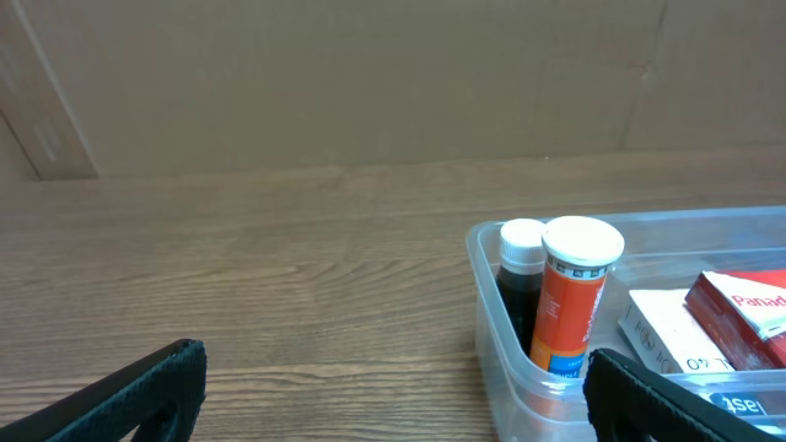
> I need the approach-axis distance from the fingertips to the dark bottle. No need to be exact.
5 in
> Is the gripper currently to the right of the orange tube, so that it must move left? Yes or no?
no
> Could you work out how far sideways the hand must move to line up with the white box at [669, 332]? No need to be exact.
7 in to the right
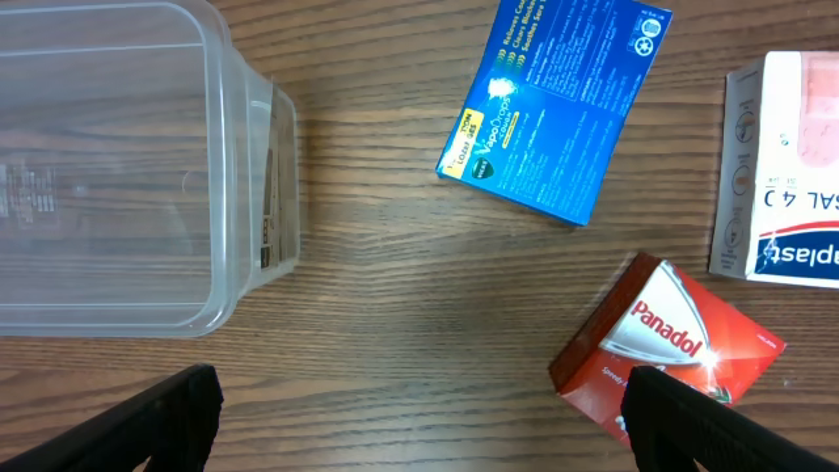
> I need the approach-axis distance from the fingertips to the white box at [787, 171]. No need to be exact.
5 in
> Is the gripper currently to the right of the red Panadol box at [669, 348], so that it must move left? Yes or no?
no
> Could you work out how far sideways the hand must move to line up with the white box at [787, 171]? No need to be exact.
7 in to the right
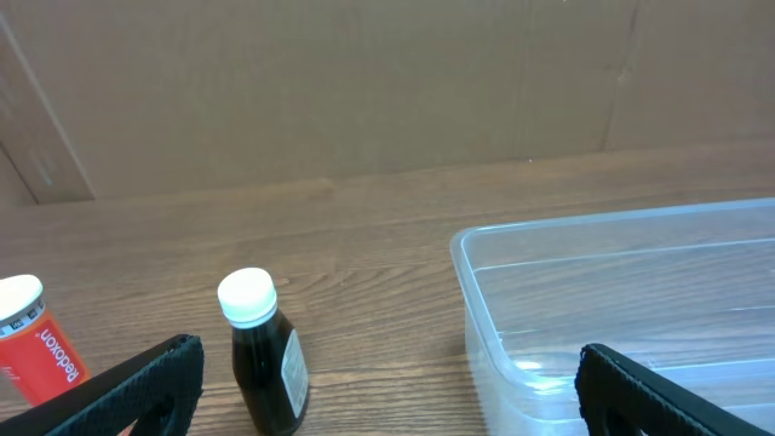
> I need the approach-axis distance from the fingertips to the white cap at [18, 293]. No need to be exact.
3 in
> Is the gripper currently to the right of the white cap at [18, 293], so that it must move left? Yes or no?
yes
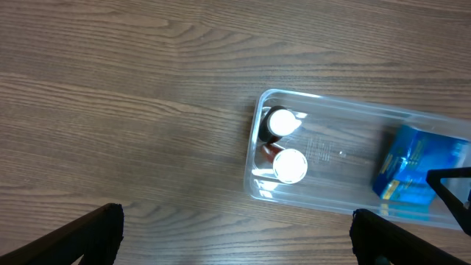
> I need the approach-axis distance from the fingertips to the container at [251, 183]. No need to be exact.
9 in
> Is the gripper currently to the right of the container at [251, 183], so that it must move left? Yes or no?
no
